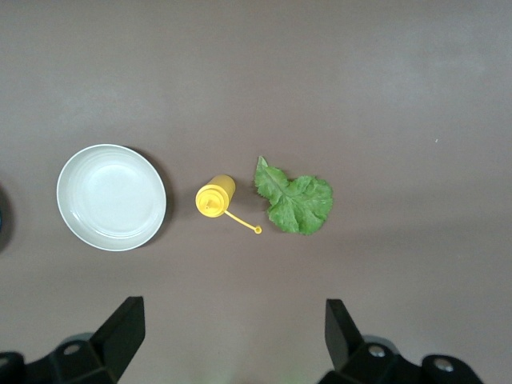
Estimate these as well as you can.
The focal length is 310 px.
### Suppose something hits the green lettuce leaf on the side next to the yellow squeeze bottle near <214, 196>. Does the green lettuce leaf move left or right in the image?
Right

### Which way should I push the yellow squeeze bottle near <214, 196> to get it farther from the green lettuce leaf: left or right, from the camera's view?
Left

